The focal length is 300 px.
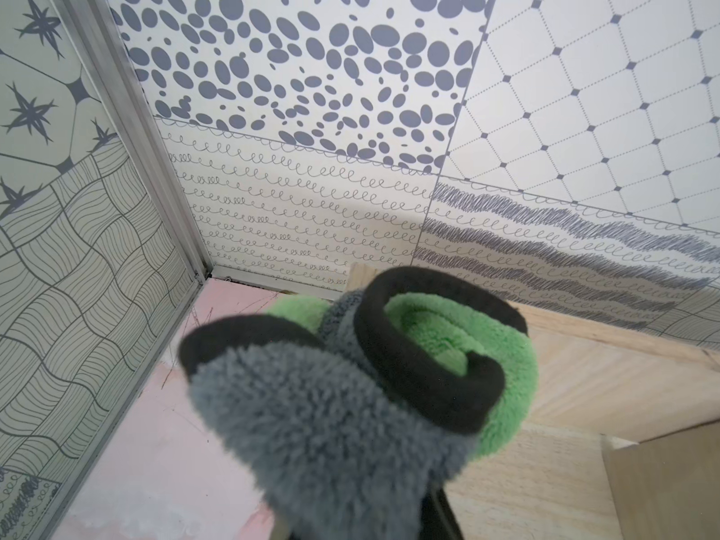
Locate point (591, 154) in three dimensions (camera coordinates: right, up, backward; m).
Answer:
(0.259, 0.122, -0.328)

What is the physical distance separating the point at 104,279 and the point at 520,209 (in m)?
0.563

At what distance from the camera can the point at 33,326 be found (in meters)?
0.339

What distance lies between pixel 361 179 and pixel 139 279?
1.220ft

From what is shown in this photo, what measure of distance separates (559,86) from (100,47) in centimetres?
48.0

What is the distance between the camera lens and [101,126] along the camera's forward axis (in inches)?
14.56

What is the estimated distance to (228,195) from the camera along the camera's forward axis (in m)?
0.478

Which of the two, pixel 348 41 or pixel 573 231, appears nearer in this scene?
pixel 348 41

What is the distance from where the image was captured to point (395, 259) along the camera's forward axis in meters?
0.506

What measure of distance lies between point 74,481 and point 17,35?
46.3 cm

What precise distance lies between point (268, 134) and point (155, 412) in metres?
0.387

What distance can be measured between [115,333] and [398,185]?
0.455 meters

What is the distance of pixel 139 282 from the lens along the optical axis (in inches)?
18.92

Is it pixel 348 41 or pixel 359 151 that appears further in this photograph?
pixel 359 151

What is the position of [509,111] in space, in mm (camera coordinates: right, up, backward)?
(160, 158, -315)

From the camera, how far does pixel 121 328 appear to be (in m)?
0.463

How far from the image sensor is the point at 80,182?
35.9 cm

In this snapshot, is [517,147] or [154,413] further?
[154,413]

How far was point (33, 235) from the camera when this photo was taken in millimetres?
322

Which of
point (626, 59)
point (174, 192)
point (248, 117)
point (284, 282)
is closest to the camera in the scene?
point (626, 59)

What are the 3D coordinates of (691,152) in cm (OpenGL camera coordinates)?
(35.2, 11.7, -30.5)

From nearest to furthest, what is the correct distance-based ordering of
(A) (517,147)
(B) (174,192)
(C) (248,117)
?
(A) (517,147)
(C) (248,117)
(B) (174,192)

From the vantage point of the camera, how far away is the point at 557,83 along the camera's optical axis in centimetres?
28.8
